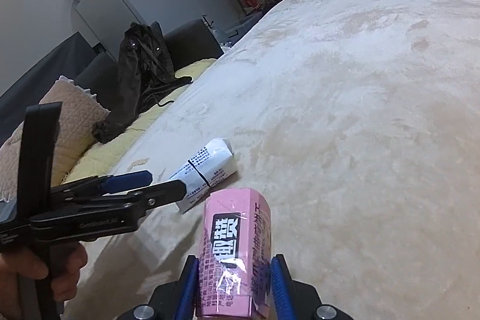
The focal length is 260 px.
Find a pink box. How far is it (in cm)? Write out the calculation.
Position in the image: (237, 225)
Edge pixels: (200, 256), (270, 258)
Apparent size = sqrt((270 - 200)^2 + (258 - 256)^2) = 70 px
Actual size ≈ 3.3 cm
Distance = focal length * actual size / apparent size = 260 * 3.3 / 70 = 12.3 cm
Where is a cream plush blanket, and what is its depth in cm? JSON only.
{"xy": [403, 122], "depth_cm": 20.0}
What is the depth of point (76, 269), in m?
0.194
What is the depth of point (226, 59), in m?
0.600
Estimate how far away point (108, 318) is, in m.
0.224
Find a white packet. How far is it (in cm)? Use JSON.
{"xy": [213, 163], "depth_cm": 25.3}
